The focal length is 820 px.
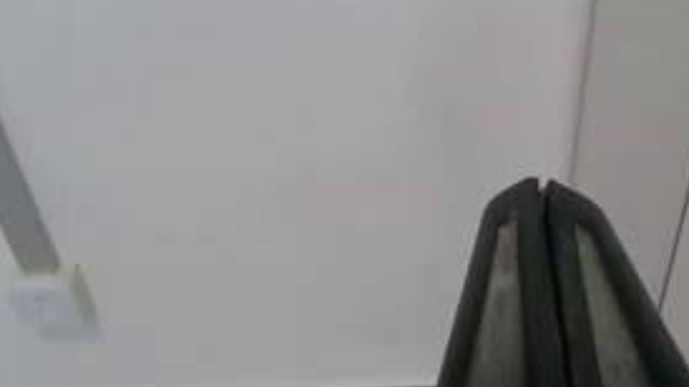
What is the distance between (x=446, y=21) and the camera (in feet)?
2.162

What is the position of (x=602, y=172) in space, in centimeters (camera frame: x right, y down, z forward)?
(20.4, -1.8, 63.0)

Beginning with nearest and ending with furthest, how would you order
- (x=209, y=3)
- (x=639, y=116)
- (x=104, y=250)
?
(x=639, y=116) < (x=209, y=3) < (x=104, y=250)

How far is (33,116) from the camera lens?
72.2 cm

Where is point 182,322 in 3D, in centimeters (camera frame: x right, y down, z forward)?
(-16.2, 13.3, 86.5)

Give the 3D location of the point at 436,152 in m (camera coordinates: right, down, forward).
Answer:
(0.083, -0.037, 0.731)

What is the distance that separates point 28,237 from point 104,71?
0.620 feet

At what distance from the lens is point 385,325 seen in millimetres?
867

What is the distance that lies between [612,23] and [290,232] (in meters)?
0.359

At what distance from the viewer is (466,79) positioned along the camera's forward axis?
0.688 meters

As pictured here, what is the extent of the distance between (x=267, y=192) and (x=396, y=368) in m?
0.272

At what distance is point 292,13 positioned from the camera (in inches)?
25.96

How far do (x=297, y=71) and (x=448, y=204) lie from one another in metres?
0.189

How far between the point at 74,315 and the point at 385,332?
0.306m

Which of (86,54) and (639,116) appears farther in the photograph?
(86,54)

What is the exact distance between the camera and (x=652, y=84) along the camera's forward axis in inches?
19.34

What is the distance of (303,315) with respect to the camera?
2.811ft

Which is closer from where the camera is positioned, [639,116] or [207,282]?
[639,116]

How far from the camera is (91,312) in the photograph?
85.8 centimetres

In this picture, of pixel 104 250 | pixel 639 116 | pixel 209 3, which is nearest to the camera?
pixel 639 116

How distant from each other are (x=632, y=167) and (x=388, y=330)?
0.395m

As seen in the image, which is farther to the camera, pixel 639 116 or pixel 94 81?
pixel 94 81

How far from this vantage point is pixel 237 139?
73.0cm
